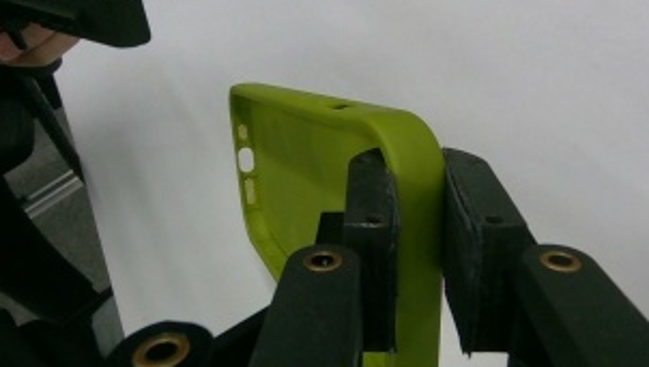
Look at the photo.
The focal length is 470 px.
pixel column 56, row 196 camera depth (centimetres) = 136.6
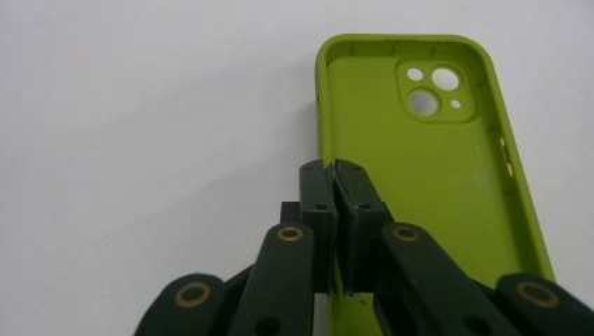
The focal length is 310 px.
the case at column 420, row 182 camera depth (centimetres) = 10.0
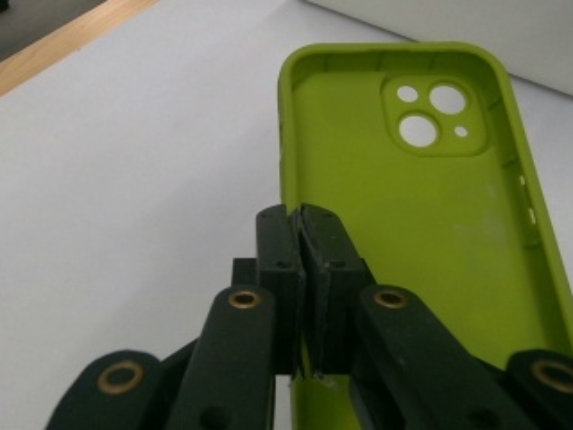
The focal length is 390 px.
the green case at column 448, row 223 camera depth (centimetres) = 10.4
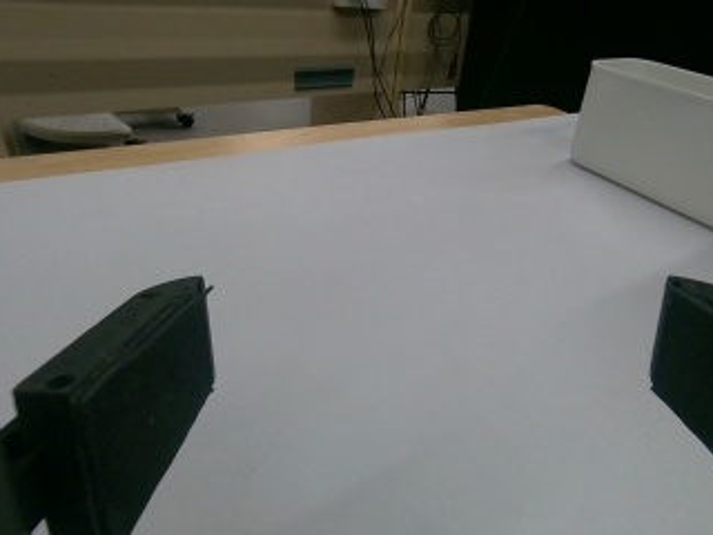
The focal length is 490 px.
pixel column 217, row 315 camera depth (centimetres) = 25.3
